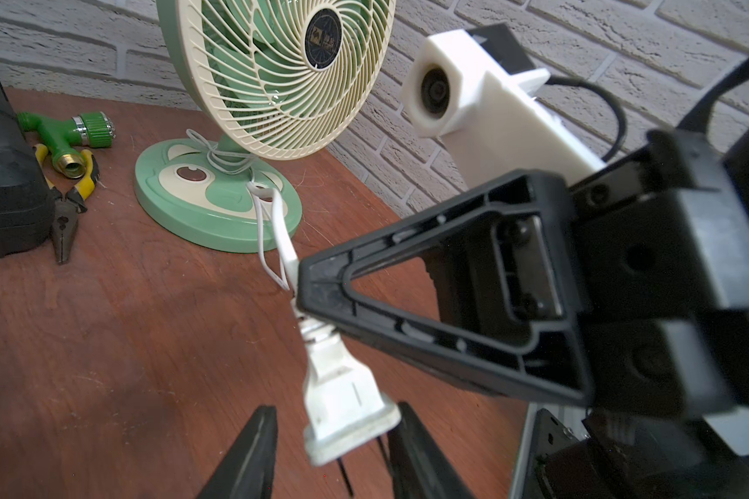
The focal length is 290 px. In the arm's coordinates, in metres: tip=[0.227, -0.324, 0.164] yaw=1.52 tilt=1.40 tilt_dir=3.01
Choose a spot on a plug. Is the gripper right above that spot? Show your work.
Plug: at (343, 384)
Where the gripper would land: (337, 408)
Gap right in the picture: about -0.005 m (as if seen from straight overhead; perspective puts the point's pixel right of the landing spot)
Gap up in the picture: about -0.001 m
Picture right, in the arm's axes = (cos(yaw), sin(yaw)) = (cos(1.52), sin(1.52)) = (0.051, 0.999)
Picture up, in the arm's axes = (-sin(yaw), cos(yaw)) = (-0.999, 0.051)
Move = gap right * picture right + gap up * picture up = -0.005 * (0.051, 0.999) + (-0.001) * (-0.999, 0.051) = (0.001, -0.005) m
Target = tip + move = (0.227, -0.324) + (0.001, -0.005) = (0.228, -0.329) m
Distance to move = sqrt(0.001^2 + (-0.005)^2) = 0.005 m
Lined up (within 0.02 m)? 0.005 < 0.02, so yes
